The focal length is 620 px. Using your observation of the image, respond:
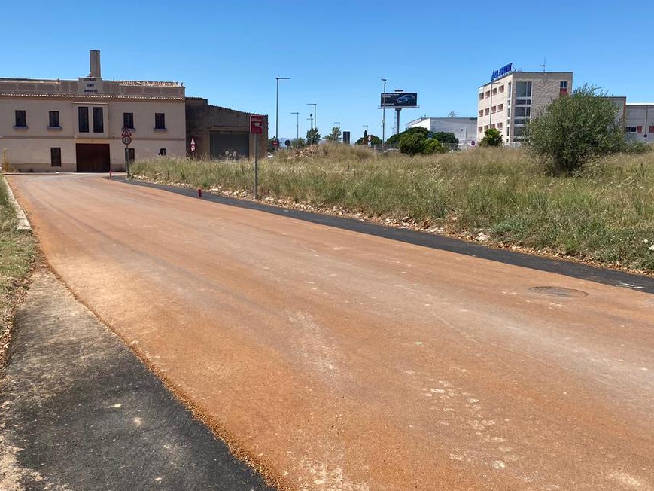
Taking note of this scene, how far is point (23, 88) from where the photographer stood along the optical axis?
60.2 m

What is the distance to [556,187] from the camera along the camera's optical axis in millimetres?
15501

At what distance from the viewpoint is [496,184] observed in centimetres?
1580

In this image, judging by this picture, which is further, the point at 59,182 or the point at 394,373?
the point at 59,182

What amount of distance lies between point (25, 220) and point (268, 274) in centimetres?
879

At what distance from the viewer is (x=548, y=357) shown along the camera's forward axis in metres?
5.35

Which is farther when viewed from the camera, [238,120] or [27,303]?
[238,120]

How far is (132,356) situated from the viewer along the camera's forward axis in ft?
17.2

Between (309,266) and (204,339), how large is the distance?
3.79m

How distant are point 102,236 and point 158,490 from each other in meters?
10.2

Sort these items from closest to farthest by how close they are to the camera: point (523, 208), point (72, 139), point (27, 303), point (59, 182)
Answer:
point (27, 303) < point (523, 208) < point (59, 182) < point (72, 139)

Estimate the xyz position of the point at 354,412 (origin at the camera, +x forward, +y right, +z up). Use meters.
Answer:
(4.19, 0.18, -1.13)

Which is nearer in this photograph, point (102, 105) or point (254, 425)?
point (254, 425)

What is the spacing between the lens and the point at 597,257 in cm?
1010

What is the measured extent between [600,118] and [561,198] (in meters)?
13.4

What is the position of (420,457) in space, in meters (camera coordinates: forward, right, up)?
(3.60, 0.53, -1.22)

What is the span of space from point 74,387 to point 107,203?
17.0 meters

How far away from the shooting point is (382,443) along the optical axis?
3.75 metres

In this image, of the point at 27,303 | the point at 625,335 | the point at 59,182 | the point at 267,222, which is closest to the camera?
the point at 625,335

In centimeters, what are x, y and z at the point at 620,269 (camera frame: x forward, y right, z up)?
(959, 440, -36)

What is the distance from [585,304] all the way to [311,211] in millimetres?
12284

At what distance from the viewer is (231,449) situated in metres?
3.65

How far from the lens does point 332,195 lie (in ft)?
62.3
